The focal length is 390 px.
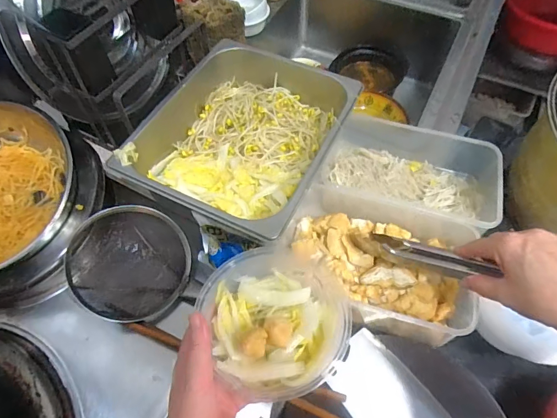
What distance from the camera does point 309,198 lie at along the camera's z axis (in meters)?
0.585

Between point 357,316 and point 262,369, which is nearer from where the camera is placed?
point 262,369

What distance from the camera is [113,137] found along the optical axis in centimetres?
66.0

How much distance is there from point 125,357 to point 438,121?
66.4 cm

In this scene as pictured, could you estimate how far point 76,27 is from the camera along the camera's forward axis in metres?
0.577

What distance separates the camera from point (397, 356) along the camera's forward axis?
1.535ft

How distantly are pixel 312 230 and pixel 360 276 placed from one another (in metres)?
0.093

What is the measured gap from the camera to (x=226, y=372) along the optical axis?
35.5cm

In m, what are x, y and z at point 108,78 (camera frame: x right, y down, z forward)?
(-0.280, -0.215, 0.634)

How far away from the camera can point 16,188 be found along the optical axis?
0.639 meters

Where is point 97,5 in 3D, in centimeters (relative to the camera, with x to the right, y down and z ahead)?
(-28.0, -31.4, 59.3)

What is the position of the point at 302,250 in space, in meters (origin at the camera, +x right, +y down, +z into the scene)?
(0.032, 0.056, 0.521)

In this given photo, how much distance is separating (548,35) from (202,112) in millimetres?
1265

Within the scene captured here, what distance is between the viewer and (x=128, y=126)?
674 mm

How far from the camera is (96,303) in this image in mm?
572

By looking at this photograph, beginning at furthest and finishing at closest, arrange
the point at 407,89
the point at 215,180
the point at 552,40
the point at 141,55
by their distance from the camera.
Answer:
the point at 552,40 → the point at 407,89 → the point at 141,55 → the point at 215,180

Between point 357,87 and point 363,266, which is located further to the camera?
point 357,87

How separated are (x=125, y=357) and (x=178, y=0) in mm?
618

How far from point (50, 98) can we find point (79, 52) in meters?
0.085

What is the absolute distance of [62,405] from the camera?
19.84 inches

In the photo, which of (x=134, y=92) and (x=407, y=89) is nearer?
(x=134, y=92)

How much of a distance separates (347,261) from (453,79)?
1.615 feet

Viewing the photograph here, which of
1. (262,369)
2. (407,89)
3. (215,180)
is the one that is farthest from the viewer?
(407,89)
